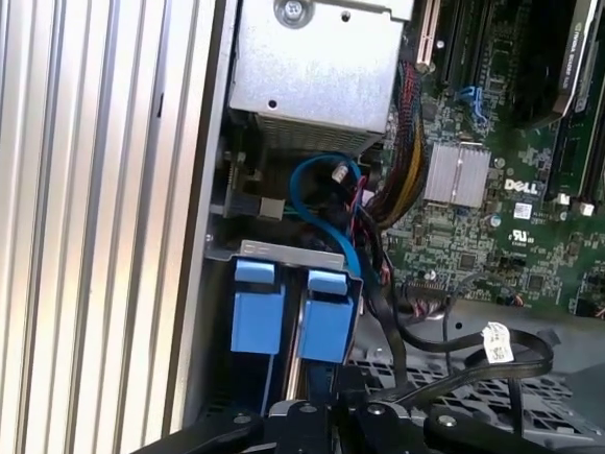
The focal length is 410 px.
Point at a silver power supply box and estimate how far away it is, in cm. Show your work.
Location: (315, 65)
Endpoints: (234, 69), (394, 77)
Size in the image = √((394 - 234)² + (77 - 69)²) = 160 px
Real size ≈ 6.2 cm
Distance = focal length × real size / size in the image = 410 × 6.2 / 160 = 15.9 cm
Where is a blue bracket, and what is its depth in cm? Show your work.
Location: (260, 297)
Endpoints: (255, 352), (261, 263)
Size in the image = √((261 - 255)² + (352 - 263)²) = 89 px
Real size ≈ 4.0 cm
Distance = focal length × real size / size in the image = 410 × 4.0 / 89 = 18.4 cm
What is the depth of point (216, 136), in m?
0.16
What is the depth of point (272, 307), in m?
0.18
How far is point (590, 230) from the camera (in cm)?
31.6
